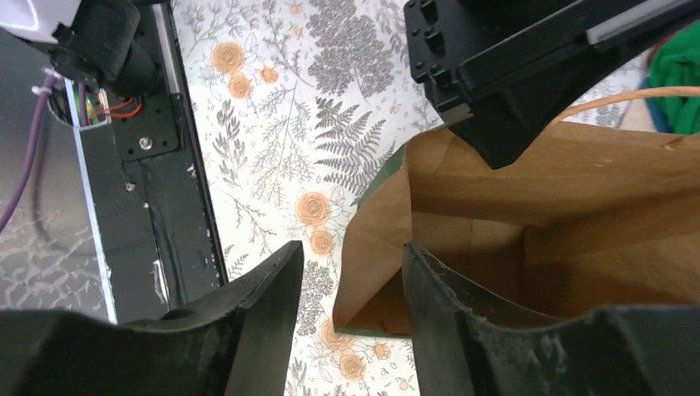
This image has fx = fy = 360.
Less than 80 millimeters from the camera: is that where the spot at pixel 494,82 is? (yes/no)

No

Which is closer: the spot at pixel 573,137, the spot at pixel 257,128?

spot at pixel 573,137

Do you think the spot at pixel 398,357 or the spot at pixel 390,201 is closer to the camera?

spot at pixel 390,201

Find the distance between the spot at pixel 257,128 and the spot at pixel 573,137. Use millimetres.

345

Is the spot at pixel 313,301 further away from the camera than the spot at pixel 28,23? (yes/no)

Yes

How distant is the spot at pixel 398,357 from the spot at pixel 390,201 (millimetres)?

301

